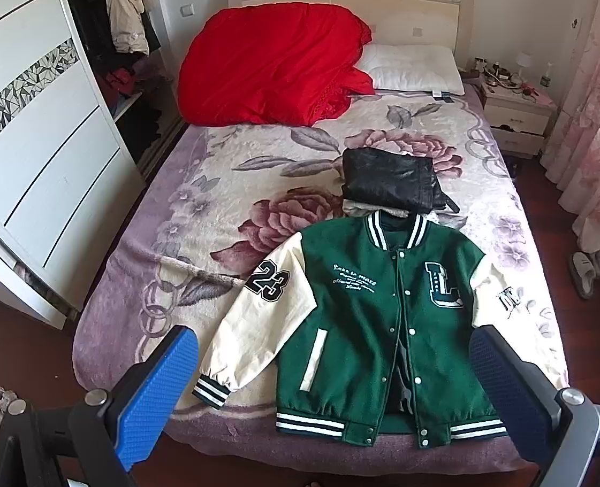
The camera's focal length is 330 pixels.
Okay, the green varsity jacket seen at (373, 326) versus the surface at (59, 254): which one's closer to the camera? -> The green varsity jacket seen at (373, 326)
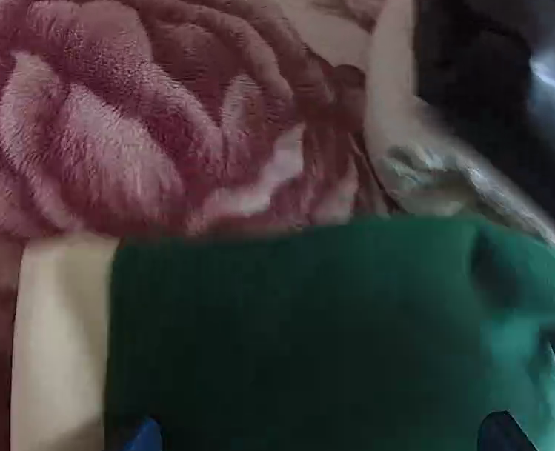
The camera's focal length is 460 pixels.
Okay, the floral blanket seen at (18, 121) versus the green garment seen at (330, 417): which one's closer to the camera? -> The green garment
